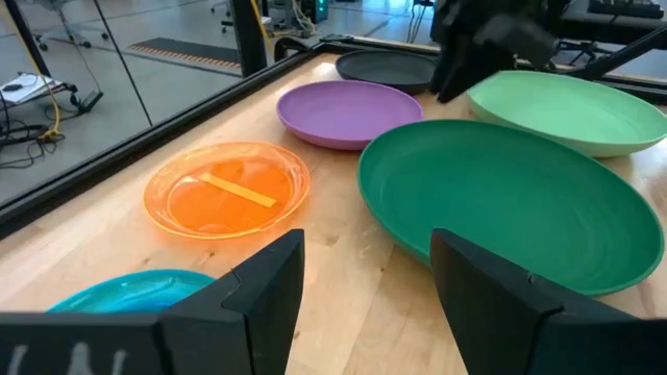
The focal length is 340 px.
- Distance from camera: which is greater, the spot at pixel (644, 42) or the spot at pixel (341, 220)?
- the spot at pixel (644, 42)
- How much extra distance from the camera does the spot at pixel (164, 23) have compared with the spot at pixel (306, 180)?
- 401.1 cm
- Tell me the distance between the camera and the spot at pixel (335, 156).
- 40.1 cm
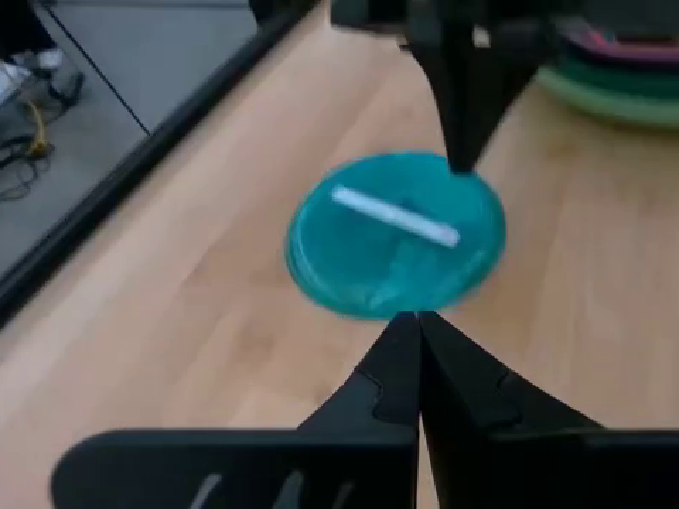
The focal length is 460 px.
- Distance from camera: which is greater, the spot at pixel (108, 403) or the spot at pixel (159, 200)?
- the spot at pixel (159, 200)
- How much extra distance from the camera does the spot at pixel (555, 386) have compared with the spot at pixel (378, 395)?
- 16.5 cm
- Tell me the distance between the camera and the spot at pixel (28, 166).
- 228.7 cm
